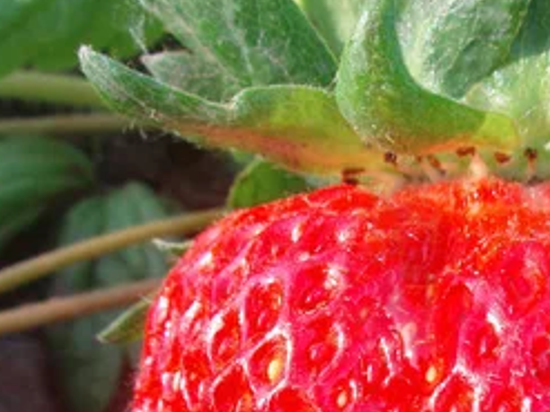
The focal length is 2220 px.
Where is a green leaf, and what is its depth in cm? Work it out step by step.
Pixel: (241, 119)
Opposite edges: (87, 76), (381, 157)
Span in the image = √((381 - 87)² + (157 - 76)²) = 305 px
Physical span ≈ 1.8 cm
Depth = focal length · physical span / span in the image = 2220 · 1.8 / 305 = 13.1 cm
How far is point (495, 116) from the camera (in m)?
0.131
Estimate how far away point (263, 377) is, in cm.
13.1
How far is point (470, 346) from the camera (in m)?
0.128
